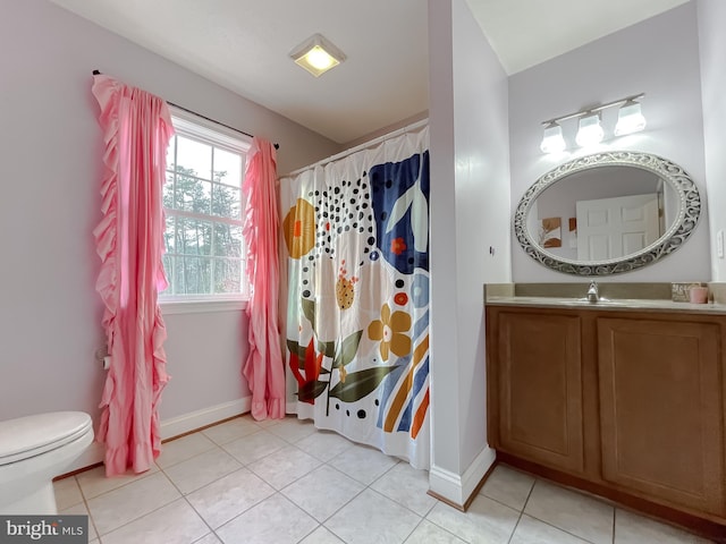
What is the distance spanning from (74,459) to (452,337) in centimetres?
165

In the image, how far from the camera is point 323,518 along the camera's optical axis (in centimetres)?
128

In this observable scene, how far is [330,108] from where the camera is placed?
255 centimetres

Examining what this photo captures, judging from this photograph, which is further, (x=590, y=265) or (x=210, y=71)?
(x=210, y=71)

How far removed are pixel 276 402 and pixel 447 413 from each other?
1423 mm

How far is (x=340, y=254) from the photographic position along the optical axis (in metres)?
2.07

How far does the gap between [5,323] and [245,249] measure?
1.28 metres

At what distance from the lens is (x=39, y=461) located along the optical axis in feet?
3.48

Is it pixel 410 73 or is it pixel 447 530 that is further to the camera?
pixel 410 73

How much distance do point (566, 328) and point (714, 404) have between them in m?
0.52

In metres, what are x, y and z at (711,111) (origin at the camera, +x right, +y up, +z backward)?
(1.67, 0.77, -1.40)

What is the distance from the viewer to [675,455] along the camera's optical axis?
1.18 m

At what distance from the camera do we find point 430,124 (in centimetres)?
149

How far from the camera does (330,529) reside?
4.02ft

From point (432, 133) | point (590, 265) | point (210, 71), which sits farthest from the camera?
point (210, 71)

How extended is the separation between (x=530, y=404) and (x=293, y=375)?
1647 mm

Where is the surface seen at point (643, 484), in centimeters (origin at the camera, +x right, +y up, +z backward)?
(118, -89, -123)

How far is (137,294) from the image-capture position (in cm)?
168

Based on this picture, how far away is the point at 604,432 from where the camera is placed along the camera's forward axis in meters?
1.32

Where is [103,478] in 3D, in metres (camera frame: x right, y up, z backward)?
(-1.38, -1.10, -1.56)

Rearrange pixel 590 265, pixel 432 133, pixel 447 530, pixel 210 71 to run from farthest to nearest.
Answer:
pixel 210 71 > pixel 590 265 > pixel 432 133 > pixel 447 530

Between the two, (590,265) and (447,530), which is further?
(590,265)

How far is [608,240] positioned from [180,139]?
287 cm
